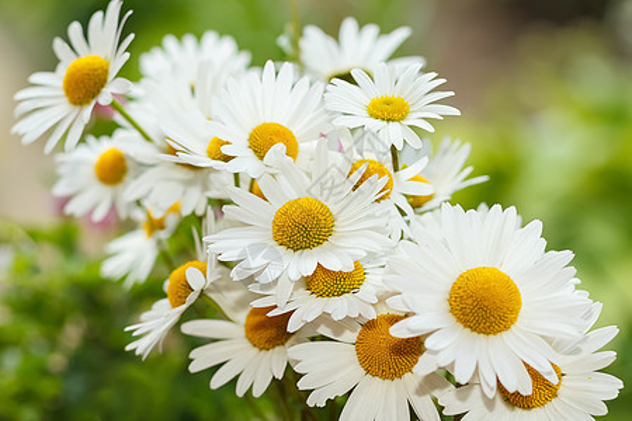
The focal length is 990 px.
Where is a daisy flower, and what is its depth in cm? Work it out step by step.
Pixel: (485, 296)
Edge pixels: (400, 243), (576, 337)
Span in the image = √((576 − 400)² + (337 − 243)²) = 200 px
Actual span ≈ 5.8 cm
Distance from the camera = focal length × actual span ÷ span in the image = 990 × 5.8 ÷ 200 = 28.7 cm
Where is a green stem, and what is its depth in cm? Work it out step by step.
Pixel: (129, 119)
Edge pixels: (113, 100), (150, 141)
Span in the image = √((150 − 113)² + (141 − 100)²) = 55 px
Actual span ≈ 1.9 cm
Distance from the camera = focal length × actual span ÷ span in the image = 990 × 1.9 ÷ 55 = 34.2 cm
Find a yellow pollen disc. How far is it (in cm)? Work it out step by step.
Pixel: (485, 301)
Edge pixels: (451, 288), (518, 313)
Span in the image = √((518 − 451)² + (313 − 288)²) = 72 px
Actual span ≈ 2.1 cm
Distance from the camera = focal length × actual span ÷ span in the image = 990 × 2.1 ÷ 72 = 28.9 cm
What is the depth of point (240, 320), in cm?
33.6
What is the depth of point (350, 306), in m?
0.29
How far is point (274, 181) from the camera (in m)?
0.31
